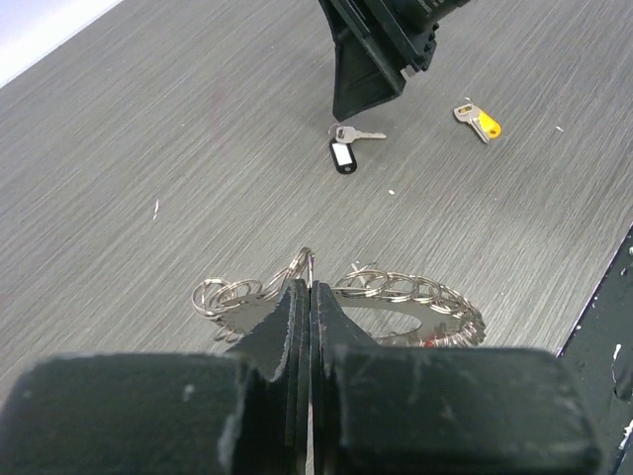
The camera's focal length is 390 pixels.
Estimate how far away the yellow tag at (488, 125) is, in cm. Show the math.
Physical size ≈ 2.7 cm
Edges: (479, 117), (499, 135)
Apparent size = √((499 − 479)² + (135 − 117)²) = 27 px
Depth = focal length × physical size ÷ apparent size = 390 × 2.7 ÷ 27 = 39.0 cm
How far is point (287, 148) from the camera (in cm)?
41.4
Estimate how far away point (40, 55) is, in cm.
53.3
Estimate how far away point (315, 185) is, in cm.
39.0
